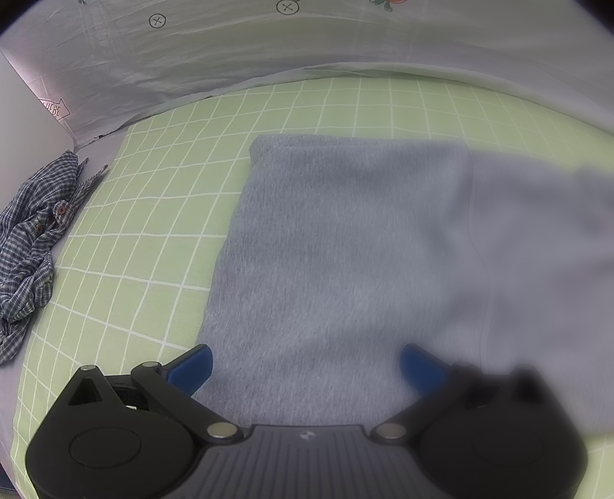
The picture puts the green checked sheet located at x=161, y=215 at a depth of 25.2cm.
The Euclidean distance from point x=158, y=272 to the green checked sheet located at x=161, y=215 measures 6.7cm.
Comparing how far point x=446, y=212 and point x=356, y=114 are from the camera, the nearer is point x=446, y=212.
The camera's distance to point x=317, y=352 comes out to 14.8cm.
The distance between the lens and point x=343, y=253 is 17.5cm.
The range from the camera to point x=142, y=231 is 24.7cm.
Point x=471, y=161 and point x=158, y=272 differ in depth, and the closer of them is point x=471, y=161.
